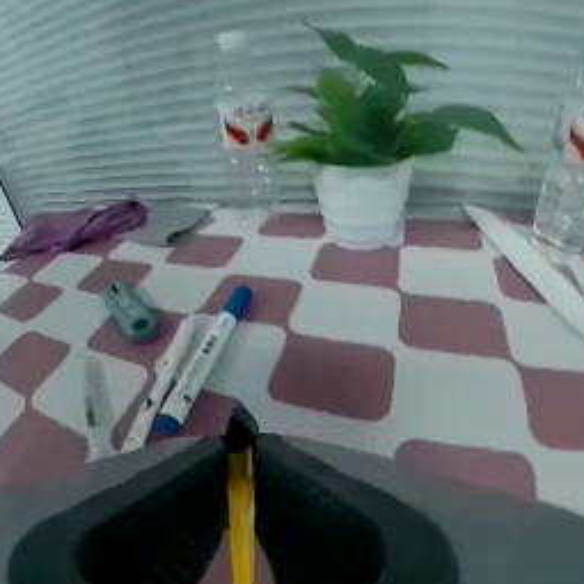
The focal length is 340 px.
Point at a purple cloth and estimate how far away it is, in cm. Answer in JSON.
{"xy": [74, 227], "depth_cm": 47.9}
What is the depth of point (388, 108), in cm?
28.4
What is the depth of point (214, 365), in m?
0.26
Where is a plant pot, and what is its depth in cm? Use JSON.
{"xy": [365, 202], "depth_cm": 31.4}
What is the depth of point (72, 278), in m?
0.41
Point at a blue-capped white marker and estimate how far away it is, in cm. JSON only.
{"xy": [191, 381], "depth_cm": 23.5}
